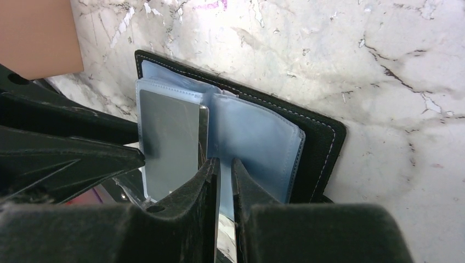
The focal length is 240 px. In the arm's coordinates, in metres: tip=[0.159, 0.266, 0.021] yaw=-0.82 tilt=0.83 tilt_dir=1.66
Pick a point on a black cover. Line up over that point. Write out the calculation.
Black cover: at (325, 131)
Spot straight below the gripper: (235, 157)
Gap right in the picture ~ 0.058 m
Gap up in the picture ~ 0.035 m
Picture right, in the arm's axes = (cos(yaw), sin(yaw)) = (cos(-0.82), sin(-0.82)) = (0.682, -0.731)
Picture up, in the arm's axes = (-sin(yaw), cos(yaw)) = (0.731, 0.682)
Move = gap right * picture right + gap up * picture up = 0.058 * (0.682, -0.731) + 0.035 * (0.731, 0.682) = (0.065, -0.019) m
New position = tip + move = (0.159, 0.266) + (0.065, -0.019) = (0.224, 0.247) m
Distance to move = sqrt(0.065**2 + (-0.019)**2) = 0.068 m
Lined up already (within 0.02 m)? 0.068 >= 0.02, so no
